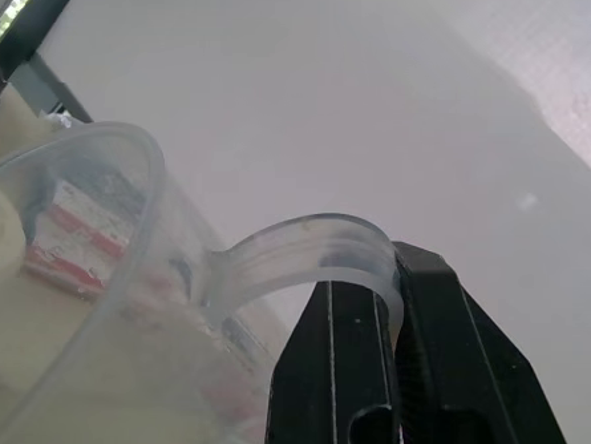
**Depth to the surface at 302,411, please. (in centimeters) Digits only.**
6.1

**Depth to the surface at 542,83, please. (in centimeters) Digits only.**
61.9

**Depth to the surface at 546,19, please. (in centimeters) Digits only.**
62.0

**Depth to the surface at 549,97, please. (in centimeters) Digits only.**
61.5

